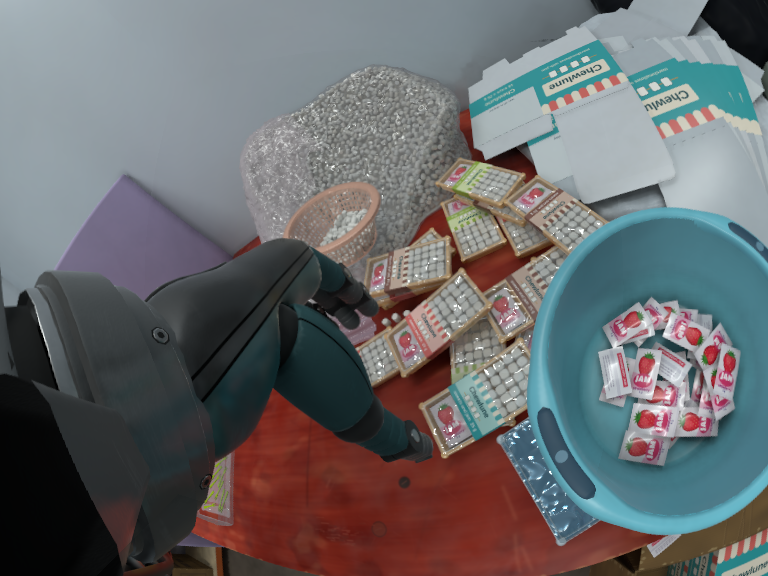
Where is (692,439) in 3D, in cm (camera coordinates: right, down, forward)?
(30.2, 14.8, 16.0)

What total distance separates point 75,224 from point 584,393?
148.7 cm

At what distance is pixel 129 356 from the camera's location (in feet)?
0.11

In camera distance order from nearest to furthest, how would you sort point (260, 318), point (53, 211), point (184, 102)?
point (260, 318), point (184, 102), point (53, 211)

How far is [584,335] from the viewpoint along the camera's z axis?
0.27 m

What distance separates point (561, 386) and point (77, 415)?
0.31 metres

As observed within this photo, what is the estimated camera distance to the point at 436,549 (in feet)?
0.81

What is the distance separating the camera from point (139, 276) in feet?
2.02

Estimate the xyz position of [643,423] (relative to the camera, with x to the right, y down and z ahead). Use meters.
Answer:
(0.250, 0.130, 0.197)

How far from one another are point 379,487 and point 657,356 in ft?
1.16

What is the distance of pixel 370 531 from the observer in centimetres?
29.6

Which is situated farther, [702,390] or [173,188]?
[173,188]

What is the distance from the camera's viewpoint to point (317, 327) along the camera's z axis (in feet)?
0.30

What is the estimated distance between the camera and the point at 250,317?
70 millimetres

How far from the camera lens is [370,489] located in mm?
329

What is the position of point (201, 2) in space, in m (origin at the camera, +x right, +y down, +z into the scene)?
(-0.386, -0.603, 0.354)

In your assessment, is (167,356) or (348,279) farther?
(348,279)

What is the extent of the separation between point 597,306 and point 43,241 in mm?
1780

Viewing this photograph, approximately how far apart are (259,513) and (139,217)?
2.636ft

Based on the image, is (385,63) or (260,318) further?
(385,63)

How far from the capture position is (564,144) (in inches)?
14.02

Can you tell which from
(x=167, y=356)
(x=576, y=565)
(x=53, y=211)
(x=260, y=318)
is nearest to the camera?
(x=167, y=356)

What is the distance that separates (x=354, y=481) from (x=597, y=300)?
0.37 metres
